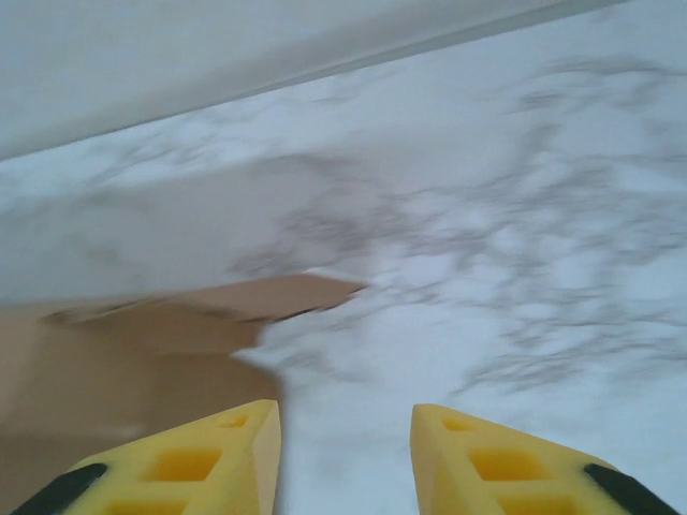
Determine the distance from pixel (256,99) to pixel (288,499). (Unit: inches) 13.1 inches
Of the two, pixel (288,499) and pixel (233,152), which is closest to the camera? Pixel (288,499)
distance from camera to pixel (455,164), in inches? 12.3 inches
Estimate the camera's range to pixel (256,99). (Unit: inches) 15.4 inches
how far away is pixel (364,306) from the camera in this shot
(Unit: inches) 11.9 inches
What's the depth of pixel (648,40) in this frame, in inches? 11.5 inches
In this picture, how far from the camera is pixel (159,445), in inches? 2.7 inches
